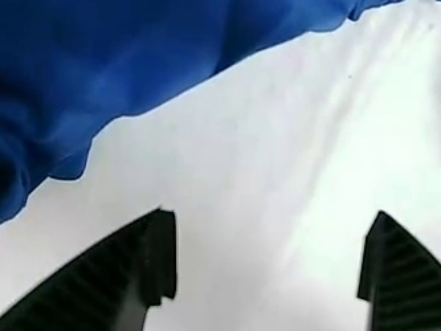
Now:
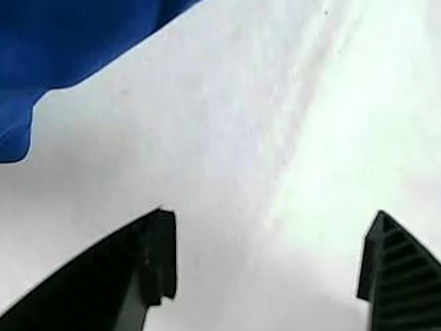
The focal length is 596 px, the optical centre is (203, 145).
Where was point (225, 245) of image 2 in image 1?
[245, 275]
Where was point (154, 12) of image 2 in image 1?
[215, 60]
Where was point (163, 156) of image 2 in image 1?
[199, 188]
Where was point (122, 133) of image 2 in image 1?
[166, 164]
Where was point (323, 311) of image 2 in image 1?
out of view
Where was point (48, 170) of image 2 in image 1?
[98, 191]
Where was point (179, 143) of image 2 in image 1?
[214, 177]
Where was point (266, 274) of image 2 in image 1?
[279, 306]
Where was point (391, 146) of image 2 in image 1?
[398, 197]
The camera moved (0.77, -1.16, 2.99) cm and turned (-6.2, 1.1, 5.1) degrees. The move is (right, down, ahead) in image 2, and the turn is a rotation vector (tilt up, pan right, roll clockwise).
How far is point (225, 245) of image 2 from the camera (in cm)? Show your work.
In image 1: (245, 275)
Lens distortion: small
Without the rotation = (245, 275) rotated by (6.2, -1.1, -5.1) degrees = (241, 205)
Parallax in y = 205 - 245 = -40 px
Pixels from centre = 205 - 145 = 60 px
Depth = (focal length * move down - pixels from centre * move ahead) / parallax = (596 * (-1.16) - 60 * 2.99) / (-40) = (-691.36 - 179.4) / (-40) = -870.76 / (-40) = 21.8 cm
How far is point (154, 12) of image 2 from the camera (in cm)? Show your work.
In image 1: (215, 60)
Lens distortion: small
Without the rotation = (215, 60) rotated by (6.2, -1.1, -5.1) degrees = (193, -7)
Parallax in x = 193 - 154 = 39 px
Pixels from centre = 193 - 203 = -10 px
Depth = (focal length * move right - pixels from centre * move ahead) / parallax = (596 * 0.77 - (-10) * 2.99) / 39 = (458.92 - (-29.9)) / 39 = 488.82 / 39 = 12.5 cm
